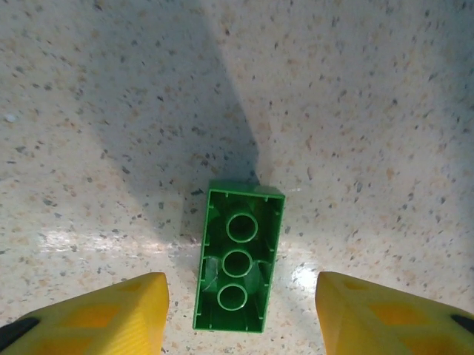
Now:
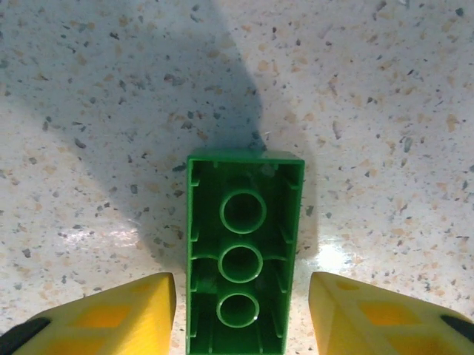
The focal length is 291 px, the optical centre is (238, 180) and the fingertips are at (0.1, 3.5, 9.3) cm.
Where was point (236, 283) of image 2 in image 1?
[232, 277]
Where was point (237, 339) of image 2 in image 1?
[230, 318]
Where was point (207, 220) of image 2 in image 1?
[214, 231]
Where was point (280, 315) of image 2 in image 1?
[261, 302]
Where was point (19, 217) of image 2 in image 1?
[72, 220]
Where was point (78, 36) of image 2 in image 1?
[134, 97]
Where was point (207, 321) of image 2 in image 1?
[207, 307]
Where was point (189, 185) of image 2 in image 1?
[208, 207]
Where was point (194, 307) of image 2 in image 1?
[201, 293]
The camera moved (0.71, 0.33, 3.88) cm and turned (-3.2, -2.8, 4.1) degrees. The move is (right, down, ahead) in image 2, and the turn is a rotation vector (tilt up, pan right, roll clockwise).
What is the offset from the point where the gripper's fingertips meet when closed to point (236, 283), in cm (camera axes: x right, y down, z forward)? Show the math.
Match in image 1: (232, 277)
Lens distortion: small
With the camera's turn undone = (232, 277) rotated by (3.2, 2.8, -4.1) degrees = (252, 259)
Shift in y = 259 - 283 = -24 px
Pixels from centre = 259 - 180 = 79 px
Depth = (focal length * move down - pixels from centre * move ahead) / shift = (291 * 0.33 - 79 * 3.88) / (-24) = (96.03 - 306.52) / (-24) = -210.49 / (-24) = 8.8 cm
Right of the camera = (x - centre x) * depth / focal length = (236 - 238) * 8.8 / 291 = -0.1 cm
Down from the camera = (y - centre y) * depth / focal length = (283 - 180) * 8.8 / 291 = 3.1 cm
Offset = (right, down, depth) - fingertips = (-0.1, 3.1, 8.8) - (0.1, 3.5, 9.3) = (-0.2, -0.4, -0.5) cm
If I closed now, would that point be between the fingertips? yes
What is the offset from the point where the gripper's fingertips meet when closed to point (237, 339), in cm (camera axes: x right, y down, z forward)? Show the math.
Match in image 1: (230, 318)
Lens distortion: small
With the camera's turn undone = (230, 318) rotated by (3.2, 2.8, -4.1) degrees = (253, 298)
Shift in y = 298 - 339 = -41 px
Pixels from centre = 298 - 180 = 118 px
Depth = (focal length * move down - pixels from centre * move ahead) / shift = (291 * 0.33 - 118 * 3.88) / (-41) = (96.03 - 457.84) / (-41) = -361.81 / (-41) = 8.8 cm
Right of the camera = (x - centre x) * depth / focal length = (237 - 238) * 8.8 / 291 = 0.0 cm
Down from the camera = (y - centre y) * depth / focal length = (339 - 180) * 8.8 / 291 = 4.8 cm
Offset = (right, down, depth) - fingertips = (0.0, 4.8, 8.8) - (0.1, 3.5, 9.3) = (-0.1, 1.3, -0.5) cm
If I closed now, would that point be between the fingertips? maybe
